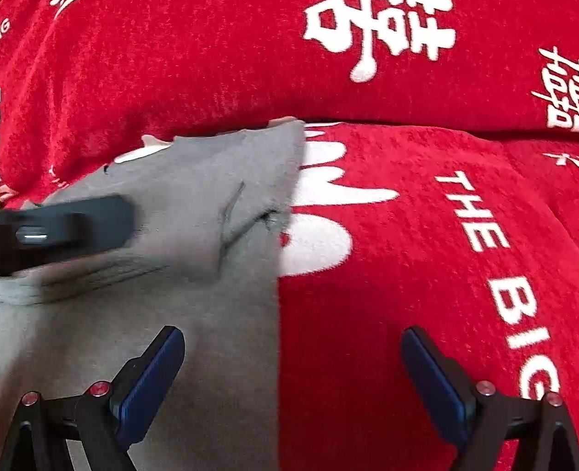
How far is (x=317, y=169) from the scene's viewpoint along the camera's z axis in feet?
0.811

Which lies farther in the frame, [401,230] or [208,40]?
[208,40]

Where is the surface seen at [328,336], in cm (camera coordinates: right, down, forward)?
(1.9, 4.8, 12.9)

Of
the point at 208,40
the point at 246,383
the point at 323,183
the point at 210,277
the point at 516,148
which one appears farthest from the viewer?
the point at 516,148

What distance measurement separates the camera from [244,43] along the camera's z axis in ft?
0.866

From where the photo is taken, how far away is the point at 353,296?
0.473 ft

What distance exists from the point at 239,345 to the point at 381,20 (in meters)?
0.350

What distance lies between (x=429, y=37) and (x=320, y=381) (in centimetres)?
36.8

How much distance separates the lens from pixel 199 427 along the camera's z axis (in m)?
0.098

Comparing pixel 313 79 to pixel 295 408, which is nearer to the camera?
pixel 295 408

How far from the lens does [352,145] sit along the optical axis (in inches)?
11.02

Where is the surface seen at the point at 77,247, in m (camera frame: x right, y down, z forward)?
(-0.065, 0.003, 0.069)

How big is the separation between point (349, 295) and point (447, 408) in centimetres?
8.5

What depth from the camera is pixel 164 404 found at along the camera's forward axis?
10.7 centimetres

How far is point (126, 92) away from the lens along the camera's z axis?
0.960ft

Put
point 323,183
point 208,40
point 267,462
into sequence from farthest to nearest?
1. point 208,40
2. point 323,183
3. point 267,462

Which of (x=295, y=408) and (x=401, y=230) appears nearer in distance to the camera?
(x=295, y=408)

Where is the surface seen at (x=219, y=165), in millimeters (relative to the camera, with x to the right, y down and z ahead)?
(-64, -65, 249)

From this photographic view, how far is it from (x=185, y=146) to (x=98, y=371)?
0.282m

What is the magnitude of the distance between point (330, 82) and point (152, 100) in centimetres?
22.1

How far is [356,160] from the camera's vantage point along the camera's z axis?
256mm

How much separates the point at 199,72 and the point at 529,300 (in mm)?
375

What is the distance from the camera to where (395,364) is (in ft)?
0.372
